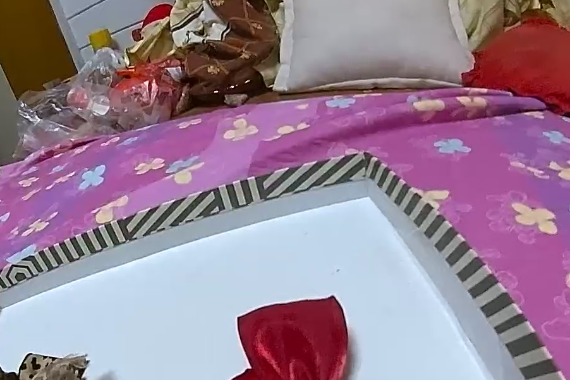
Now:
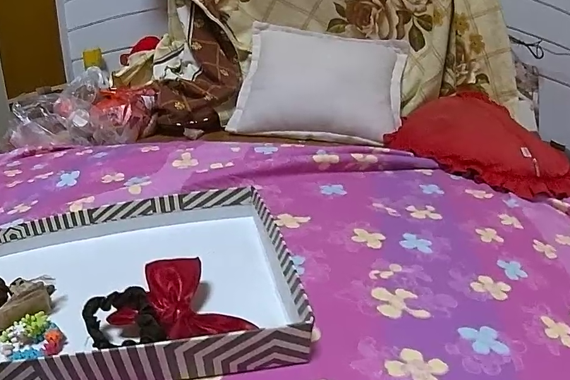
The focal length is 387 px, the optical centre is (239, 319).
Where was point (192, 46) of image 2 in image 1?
[213, 3]
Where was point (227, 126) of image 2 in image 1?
[275, 86]
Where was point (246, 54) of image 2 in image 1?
[277, 2]
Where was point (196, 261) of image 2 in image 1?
[331, 304]
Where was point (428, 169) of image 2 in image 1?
[537, 111]
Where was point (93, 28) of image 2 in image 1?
[94, 10]
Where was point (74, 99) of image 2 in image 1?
[89, 86]
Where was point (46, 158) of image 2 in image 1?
[66, 157]
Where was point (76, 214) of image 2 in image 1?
[102, 230]
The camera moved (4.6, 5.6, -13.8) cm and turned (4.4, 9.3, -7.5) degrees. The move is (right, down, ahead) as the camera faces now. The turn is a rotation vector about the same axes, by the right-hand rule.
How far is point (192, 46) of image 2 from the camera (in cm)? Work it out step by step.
Same point in image 1: (213, 3)
Lens distortion: too large to triangulate
Depth by eye ~ 81.3 cm
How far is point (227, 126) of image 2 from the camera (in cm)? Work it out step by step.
Same point in image 1: (275, 86)
Lens distortion: too large to triangulate
Depth by eye ~ 85.6 cm
